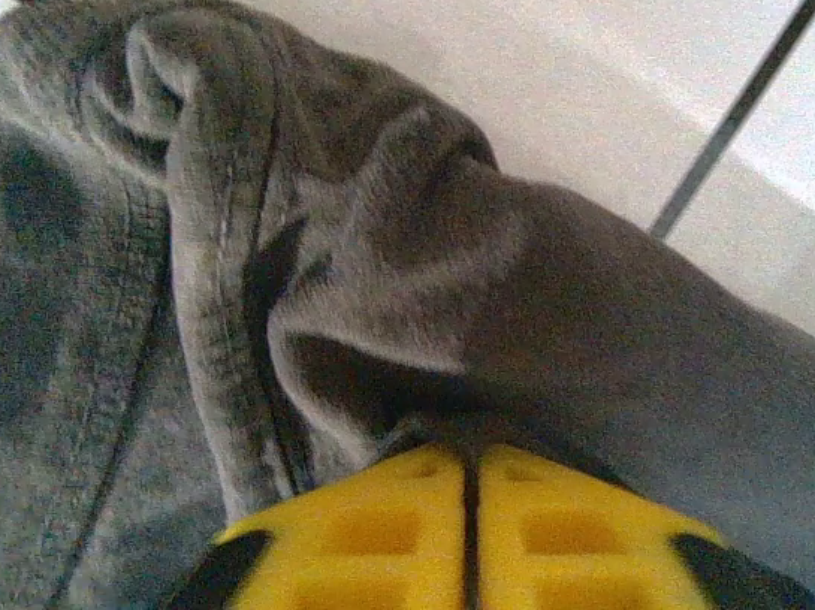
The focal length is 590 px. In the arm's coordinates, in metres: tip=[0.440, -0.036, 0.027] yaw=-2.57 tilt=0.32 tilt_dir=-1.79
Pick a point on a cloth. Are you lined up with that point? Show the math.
Cloth: at (263, 257)
Spot straight below the gripper: (454, 429)
Offset right in the image ≈ -0.029 m
Offset up in the image ≈ 0.036 m
Image right, in the arm's axes = (cos(yaw), sin(yaw)) = (cos(-2.57), sin(-2.57)) = (-0.841, -0.541)
Image up, in the arm's axes = (-sin(yaw), cos(yaw)) = (0.541, -0.841)
Move = offset right × image right + offset up × image up = -0.029 × (-0.841, -0.541) + 0.036 × (0.541, -0.841) = (0.044, -0.015) m
Target = tip + move = (0.440, -0.036) + (0.044, -0.015) = (0.484, -0.051) m
Distance to move = √(0.044² + (-0.015)²) = 0.046 m
Lined up (within 0.02 m)? 0.046 ≥ 0.02, so no
